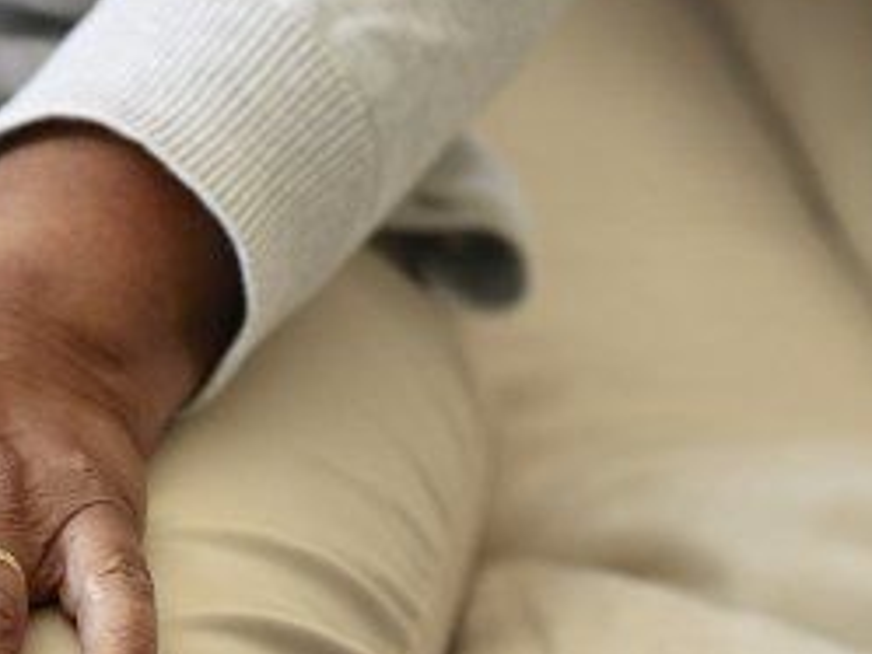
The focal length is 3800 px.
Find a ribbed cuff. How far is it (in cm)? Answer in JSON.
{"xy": [215, 131], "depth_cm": 99.2}
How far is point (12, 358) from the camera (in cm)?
95.7
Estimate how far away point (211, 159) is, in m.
0.990
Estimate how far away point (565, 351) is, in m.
1.230
